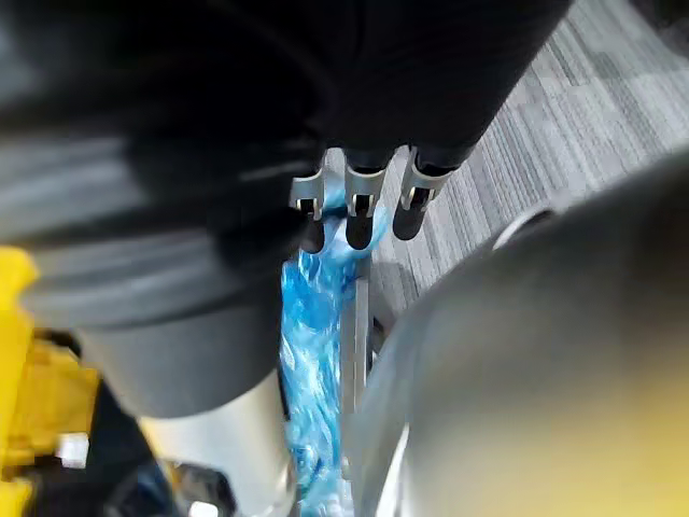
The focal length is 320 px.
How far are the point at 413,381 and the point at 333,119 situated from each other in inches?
3.26

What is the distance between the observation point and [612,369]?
0.209ft

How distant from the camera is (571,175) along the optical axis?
0.596 metres

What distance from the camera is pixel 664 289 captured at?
63 mm

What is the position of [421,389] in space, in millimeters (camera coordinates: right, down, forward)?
(27, 37, 102)

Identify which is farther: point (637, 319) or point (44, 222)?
point (637, 319)

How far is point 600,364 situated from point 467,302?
0.118 feet

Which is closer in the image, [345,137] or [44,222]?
[44,222]

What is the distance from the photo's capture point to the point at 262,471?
2.38 inches

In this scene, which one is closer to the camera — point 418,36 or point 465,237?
point 418,36

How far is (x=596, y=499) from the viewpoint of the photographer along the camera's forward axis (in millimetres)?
61

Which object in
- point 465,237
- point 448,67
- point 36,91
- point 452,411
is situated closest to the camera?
point 36,91

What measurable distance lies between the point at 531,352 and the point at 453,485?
40 mm

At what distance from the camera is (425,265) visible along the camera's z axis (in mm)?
636

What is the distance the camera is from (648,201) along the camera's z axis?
7.4 cm

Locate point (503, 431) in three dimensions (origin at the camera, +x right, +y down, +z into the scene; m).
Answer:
(0.039, 0.037, 0.076)

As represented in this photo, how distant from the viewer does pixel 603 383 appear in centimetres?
6.4

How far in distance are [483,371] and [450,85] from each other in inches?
2.61

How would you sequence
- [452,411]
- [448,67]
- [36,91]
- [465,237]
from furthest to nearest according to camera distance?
[465,237] → [452,411] → [448,67] → [36,91]

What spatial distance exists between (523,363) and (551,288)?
0.063 feet

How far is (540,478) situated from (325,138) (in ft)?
0.272

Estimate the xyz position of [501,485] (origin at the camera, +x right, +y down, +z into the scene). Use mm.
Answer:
(38, 49, 74)

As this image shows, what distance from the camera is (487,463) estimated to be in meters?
0.077
